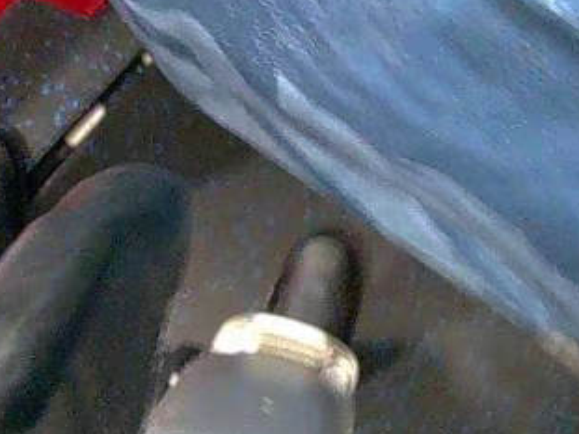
- distance camera the dark floor located at x=445, y=429
[A] 145cm
[B] 64cm
[C] 218cm
[D] 96cm
- B
- Estimate depth: the spot at pixel x=578, y=217.
[A] 19cm
[B] 33cm
- A
- Camera-wise, the spot at pixel x=375, y=21 or the spot at pixel x=272, y=244, which is closer?
[A] the spot at pixel x=375, y=21
[B] the spot at pixel x=272, y=244
- A
- Depth of the spot at pixel x=529, y=302 from the viewer?
[A] 9cm
[B] 14cm
[C] 22cm
[D] 35cm
- D
- Let me know the depth of the spot at pixel x=92, y=397.
[A] 5cm
[B] 7cm
- B
- Calculate the distance from the dark floor located at x=445, y=429 to the spot at pixel x=529, y=302.
[A] 18cm
[B] 32cm
- B
- Farther one, the spot at pixel x=419, y=310 or the spot at pixel x=311, y=43?
[A] the spot at pixel x=311, y=43
[B] the spot at pixel x=419, y=310
- B
